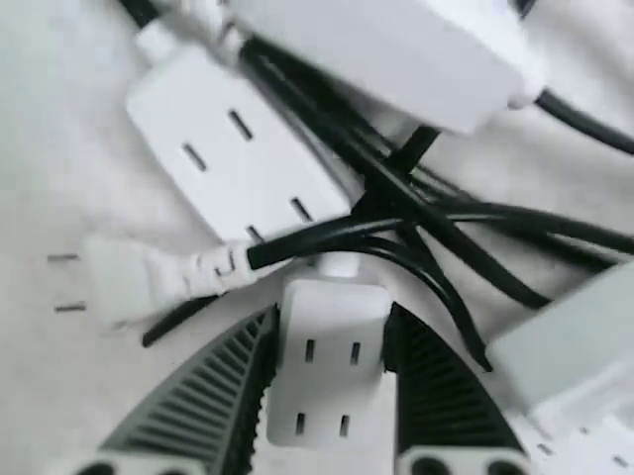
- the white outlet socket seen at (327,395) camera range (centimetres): 12.3
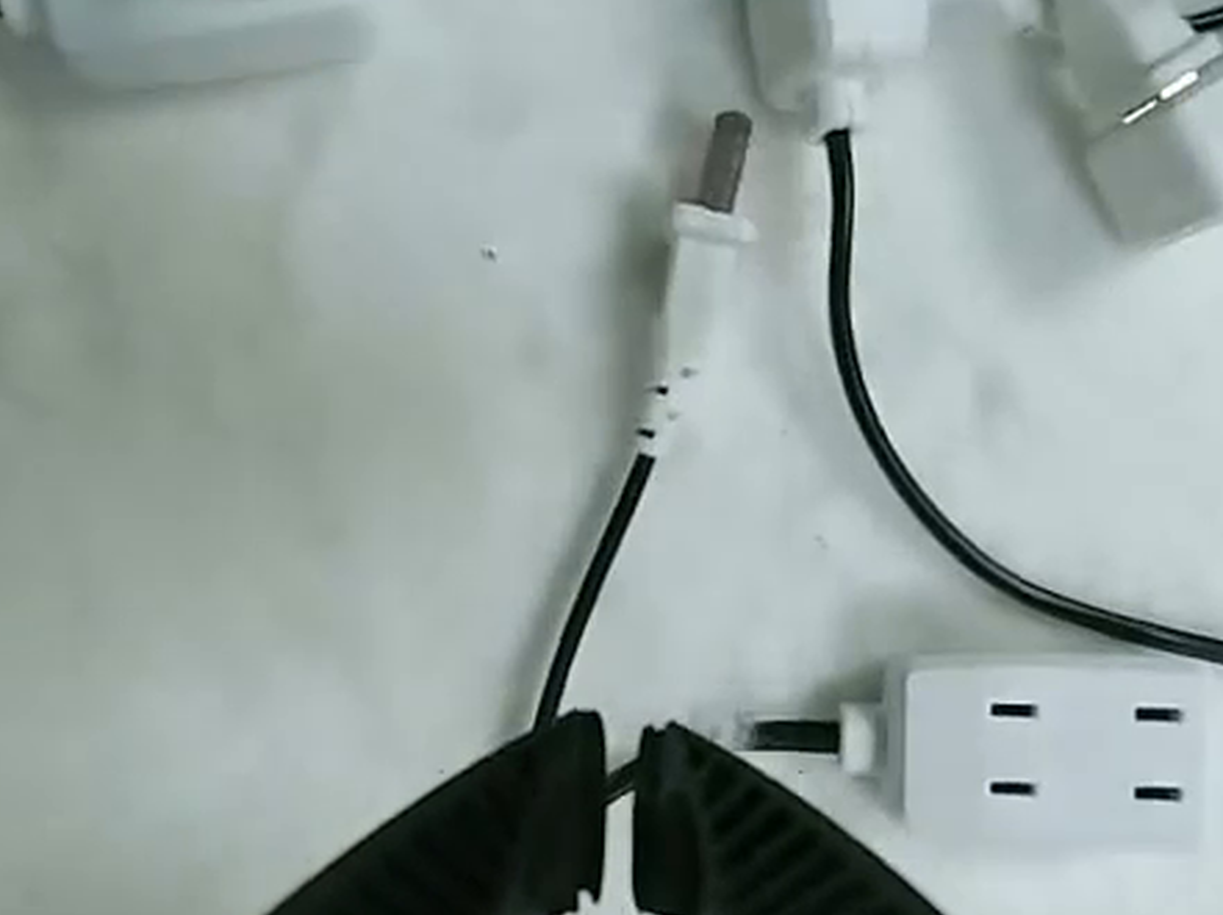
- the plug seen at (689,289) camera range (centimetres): 19.2
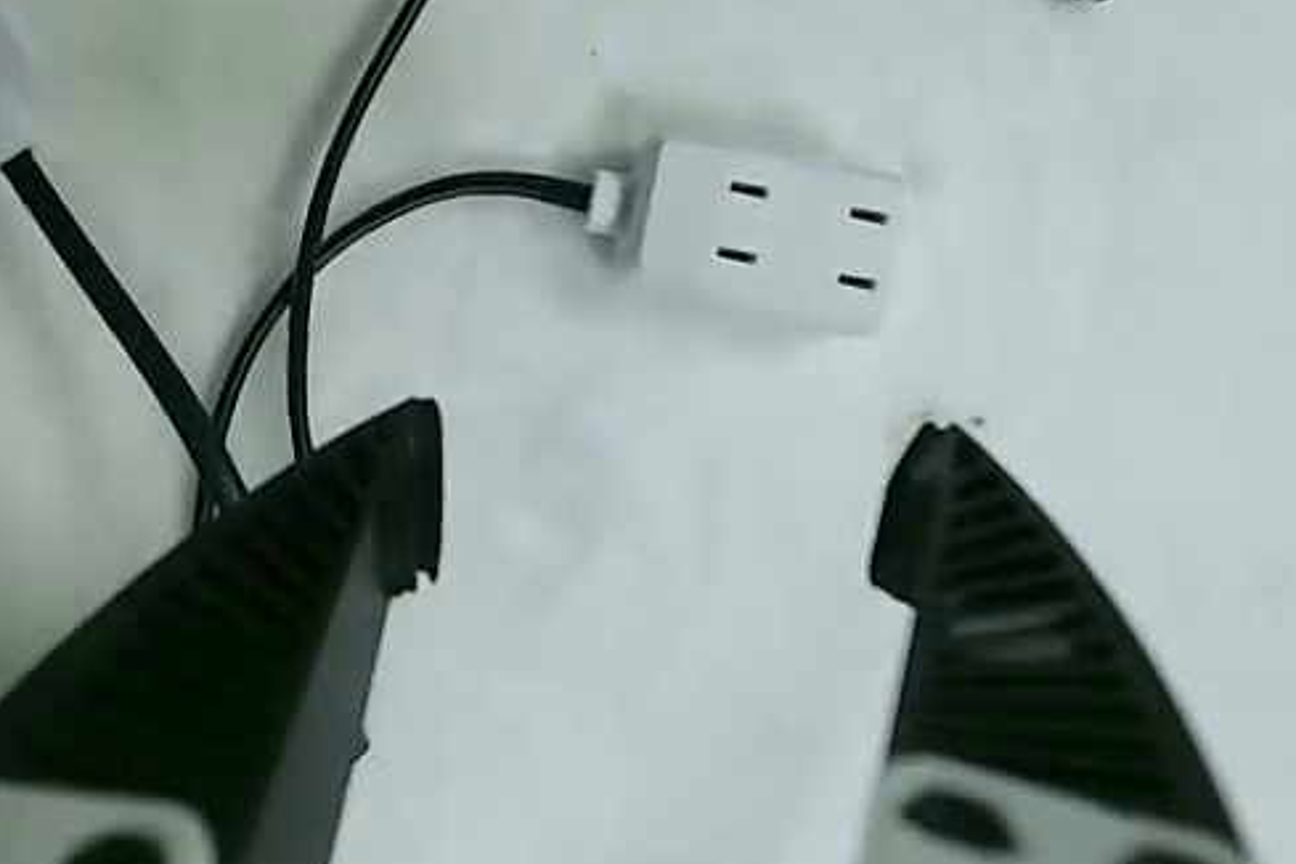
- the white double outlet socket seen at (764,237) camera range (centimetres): 20.7
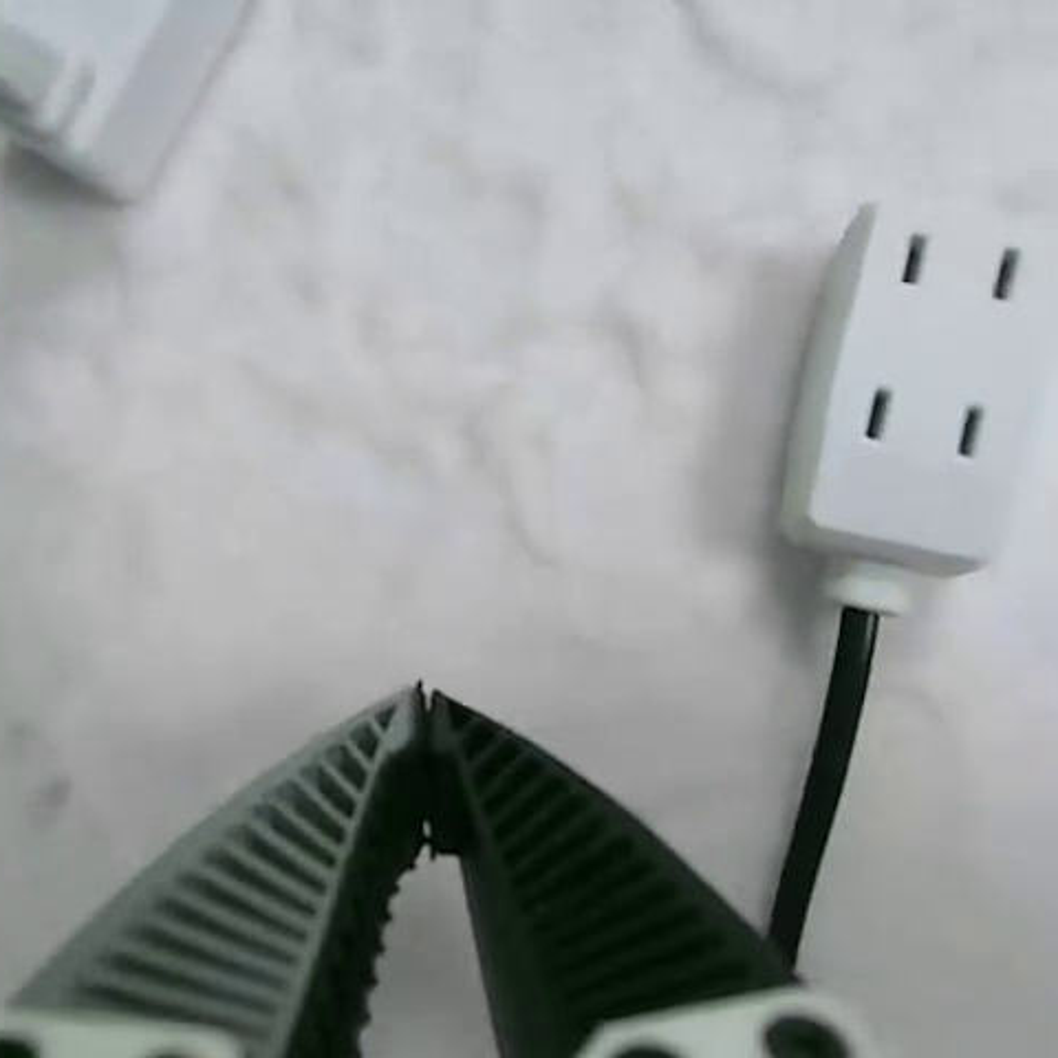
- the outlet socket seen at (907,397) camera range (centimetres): 11.9
